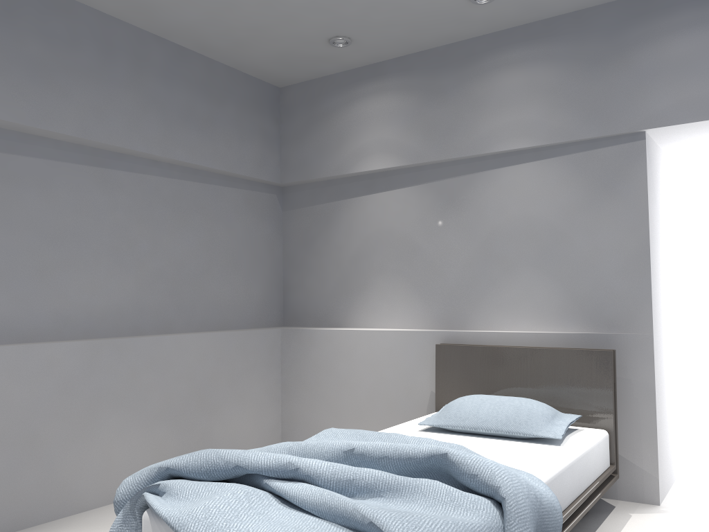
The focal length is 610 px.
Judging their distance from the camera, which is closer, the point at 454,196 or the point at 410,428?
the point at 410,428

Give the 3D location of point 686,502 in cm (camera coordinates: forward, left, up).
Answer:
(328, -177, -126)

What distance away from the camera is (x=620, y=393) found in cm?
335

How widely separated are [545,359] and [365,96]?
7.12 feet

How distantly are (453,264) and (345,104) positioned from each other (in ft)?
4.64

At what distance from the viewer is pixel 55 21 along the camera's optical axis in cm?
324

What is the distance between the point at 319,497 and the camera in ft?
6.10

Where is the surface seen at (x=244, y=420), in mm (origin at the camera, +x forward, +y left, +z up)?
(4139, 744, -1039)

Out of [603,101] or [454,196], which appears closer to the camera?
[603,101]

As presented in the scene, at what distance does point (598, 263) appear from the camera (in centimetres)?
346

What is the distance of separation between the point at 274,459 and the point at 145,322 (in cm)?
204

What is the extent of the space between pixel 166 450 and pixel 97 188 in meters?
1.59

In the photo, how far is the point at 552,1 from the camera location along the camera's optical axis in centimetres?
342

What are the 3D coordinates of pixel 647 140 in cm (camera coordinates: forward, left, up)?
(337, -160, 69)

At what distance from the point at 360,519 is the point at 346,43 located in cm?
309

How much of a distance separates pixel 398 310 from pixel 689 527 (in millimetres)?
2048

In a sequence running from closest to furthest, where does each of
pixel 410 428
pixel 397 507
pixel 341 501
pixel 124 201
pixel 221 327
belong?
pixel 341 501 → pixel 397 507 → pixel 410 428 → pixel 124 201 → pixel 221 327

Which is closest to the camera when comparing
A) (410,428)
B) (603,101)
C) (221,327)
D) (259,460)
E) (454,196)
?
(259,460)

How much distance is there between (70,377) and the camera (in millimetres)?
3224

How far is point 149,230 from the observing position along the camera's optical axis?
3.83 meters

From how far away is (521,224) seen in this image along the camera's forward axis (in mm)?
3726

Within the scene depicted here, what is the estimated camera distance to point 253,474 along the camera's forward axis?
2.10 metres

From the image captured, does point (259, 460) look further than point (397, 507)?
Yes
